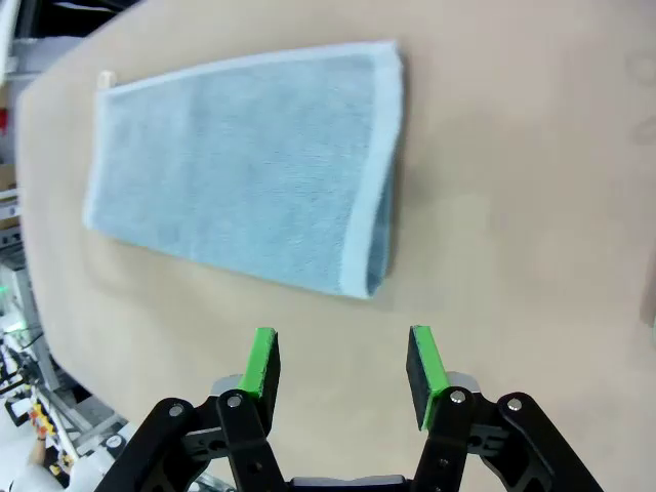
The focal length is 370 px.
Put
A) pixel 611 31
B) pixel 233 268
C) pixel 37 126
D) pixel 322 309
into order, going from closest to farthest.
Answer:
pixel 611 31 < pixel 322 309 < pixel 233 268 < pixel 37 126

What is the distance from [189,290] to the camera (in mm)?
346

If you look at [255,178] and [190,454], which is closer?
[190,454]

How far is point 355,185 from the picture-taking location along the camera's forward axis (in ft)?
0.773

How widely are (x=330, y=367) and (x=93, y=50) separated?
0.475 meters

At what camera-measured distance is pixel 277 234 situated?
28.0 cm

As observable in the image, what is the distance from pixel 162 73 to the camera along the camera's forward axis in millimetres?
307

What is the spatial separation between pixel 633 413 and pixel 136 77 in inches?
21.09

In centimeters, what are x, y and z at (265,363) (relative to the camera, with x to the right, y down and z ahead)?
(-2.2, 3.8, 12.4)

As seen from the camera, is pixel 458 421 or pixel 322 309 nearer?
pixel 458 421

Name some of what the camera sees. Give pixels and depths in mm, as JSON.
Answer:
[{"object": "blue towel", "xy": [247, 196], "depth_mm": 285}]

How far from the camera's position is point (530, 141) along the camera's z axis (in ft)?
0.609

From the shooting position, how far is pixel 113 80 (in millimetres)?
347

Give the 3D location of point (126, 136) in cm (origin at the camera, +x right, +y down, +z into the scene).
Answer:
(-22.2, -12.9, 34.9)

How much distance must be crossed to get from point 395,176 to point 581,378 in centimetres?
18.4

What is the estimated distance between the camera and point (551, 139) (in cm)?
17.9

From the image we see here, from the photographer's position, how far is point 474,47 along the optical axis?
18.7 centimetres

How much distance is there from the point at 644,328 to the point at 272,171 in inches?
11.11
